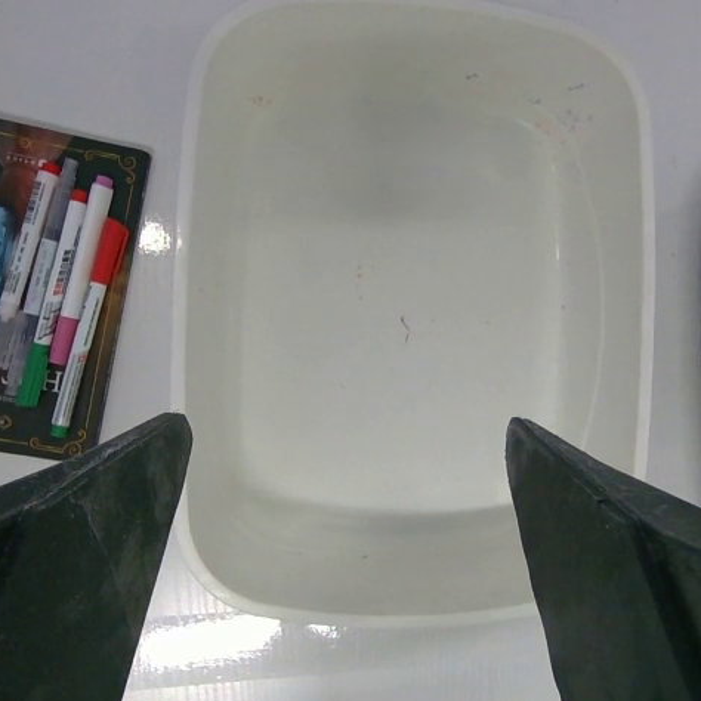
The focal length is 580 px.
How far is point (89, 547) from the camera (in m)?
0.098
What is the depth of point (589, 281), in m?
0.412
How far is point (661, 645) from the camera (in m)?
0.074
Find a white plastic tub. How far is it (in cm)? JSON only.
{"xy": [417, 218], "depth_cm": 40.7}
